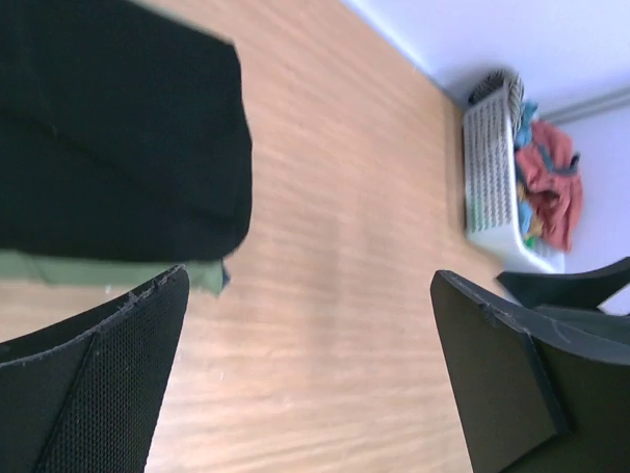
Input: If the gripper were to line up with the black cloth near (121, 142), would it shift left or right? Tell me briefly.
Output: Left, no doubt.
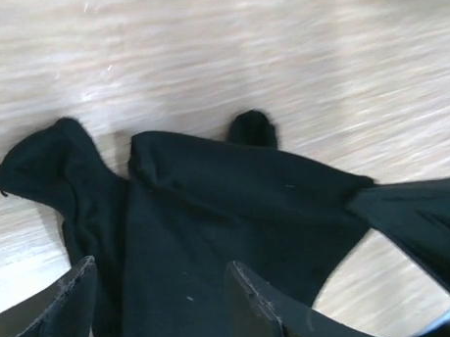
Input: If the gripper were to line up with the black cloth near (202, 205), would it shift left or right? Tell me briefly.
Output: Right, no doubt.
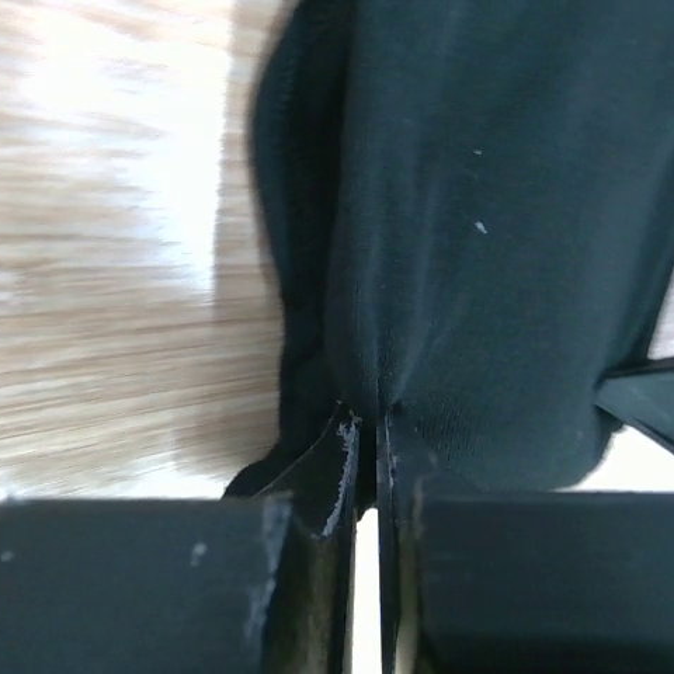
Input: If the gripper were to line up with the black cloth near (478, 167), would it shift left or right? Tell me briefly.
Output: Right, no doubt.
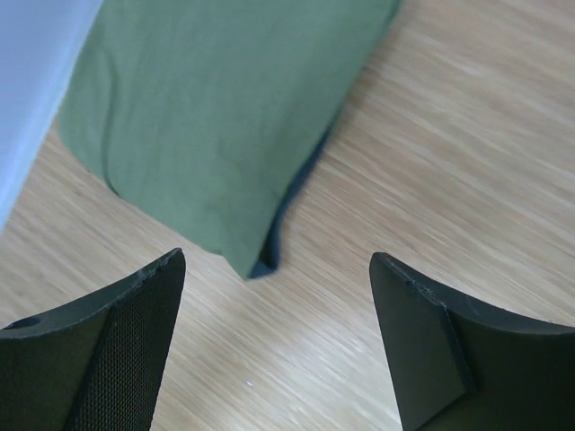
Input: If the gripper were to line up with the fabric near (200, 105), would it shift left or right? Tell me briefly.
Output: Left, no doubt.
